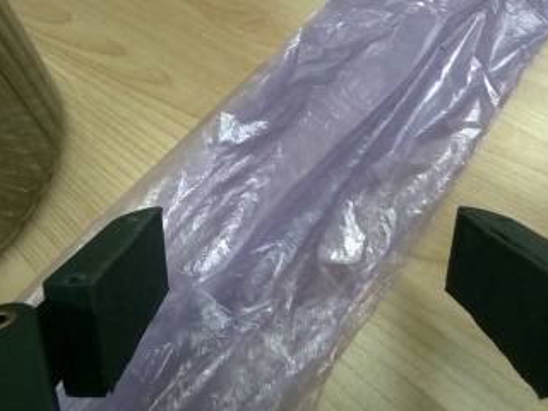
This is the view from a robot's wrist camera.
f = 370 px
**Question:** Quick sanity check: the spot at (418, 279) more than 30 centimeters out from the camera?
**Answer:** No.

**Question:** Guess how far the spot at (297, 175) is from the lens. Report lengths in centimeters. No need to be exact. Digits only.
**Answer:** 14

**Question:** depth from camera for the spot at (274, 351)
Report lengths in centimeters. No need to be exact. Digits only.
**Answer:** 11

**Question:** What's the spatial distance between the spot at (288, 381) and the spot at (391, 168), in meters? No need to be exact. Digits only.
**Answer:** 0.09

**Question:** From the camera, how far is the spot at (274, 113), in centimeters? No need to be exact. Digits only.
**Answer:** 16

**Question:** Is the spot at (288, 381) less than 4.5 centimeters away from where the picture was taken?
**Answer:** No.

